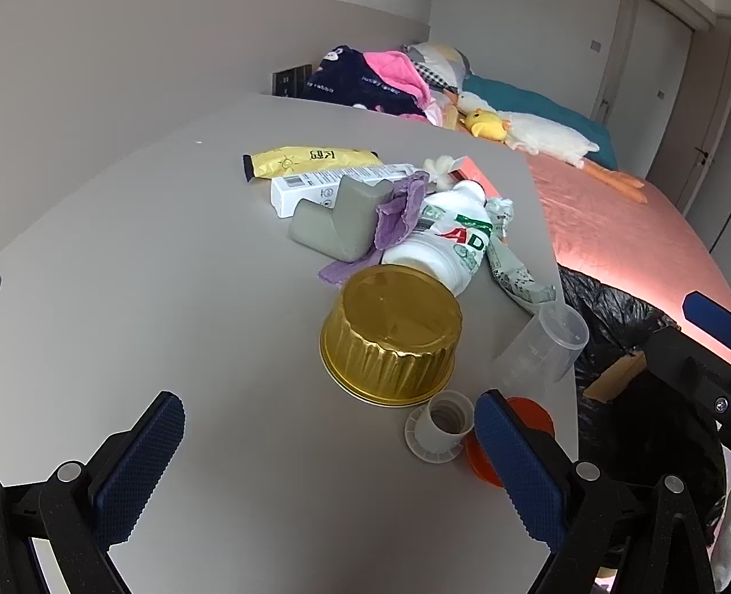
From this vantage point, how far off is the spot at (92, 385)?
Approx. 15.5 cm.

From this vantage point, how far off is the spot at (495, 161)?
Approx. 47.2 cm.

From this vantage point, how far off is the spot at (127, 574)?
Approx. 9.4 cm.

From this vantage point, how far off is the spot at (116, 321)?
Approx. 18.9 cm.

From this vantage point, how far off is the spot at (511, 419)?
Approx. 9.1 cm.

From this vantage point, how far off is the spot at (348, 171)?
Approx. 30.8 cm.

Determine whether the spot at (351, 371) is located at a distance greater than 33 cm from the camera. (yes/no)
No.

